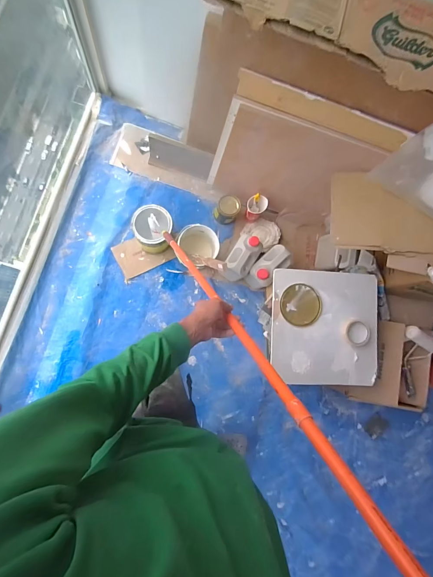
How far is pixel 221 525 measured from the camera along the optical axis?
0.322 meters

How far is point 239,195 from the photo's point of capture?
145.3cm

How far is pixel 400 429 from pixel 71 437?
5.820 ft

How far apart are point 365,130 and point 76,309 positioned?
136.2 cm

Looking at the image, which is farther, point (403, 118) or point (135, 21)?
point (135, 21)

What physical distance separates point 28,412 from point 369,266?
129.5cm

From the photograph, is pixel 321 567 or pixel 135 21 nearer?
pixel 135 21

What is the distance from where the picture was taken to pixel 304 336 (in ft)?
3.706

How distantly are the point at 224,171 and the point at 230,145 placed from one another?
14.1 cm

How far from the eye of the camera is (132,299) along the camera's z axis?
138.6 centimetres

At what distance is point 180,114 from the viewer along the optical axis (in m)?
1.484

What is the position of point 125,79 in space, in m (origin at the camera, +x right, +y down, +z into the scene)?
(-0.422, -0.972, 1.333)

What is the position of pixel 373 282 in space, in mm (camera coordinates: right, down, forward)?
(596, -27, 1168)

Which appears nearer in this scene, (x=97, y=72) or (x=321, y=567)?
(x=97, y=72)

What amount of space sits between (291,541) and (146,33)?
2286 millimetres

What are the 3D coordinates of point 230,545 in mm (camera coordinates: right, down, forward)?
(13, 258, 306)

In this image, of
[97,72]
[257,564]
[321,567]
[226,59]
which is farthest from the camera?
[321,567]

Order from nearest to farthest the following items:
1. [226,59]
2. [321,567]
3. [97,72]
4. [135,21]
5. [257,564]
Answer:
[257,564], [226,59], [135,21], [97,72], [321,567]

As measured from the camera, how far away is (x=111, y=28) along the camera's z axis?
110.8cm

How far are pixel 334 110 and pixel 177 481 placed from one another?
1.142m

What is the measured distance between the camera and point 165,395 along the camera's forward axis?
2.019 ft

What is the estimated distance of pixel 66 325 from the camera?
132.8 centimetres

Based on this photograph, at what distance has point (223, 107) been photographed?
1069 mm
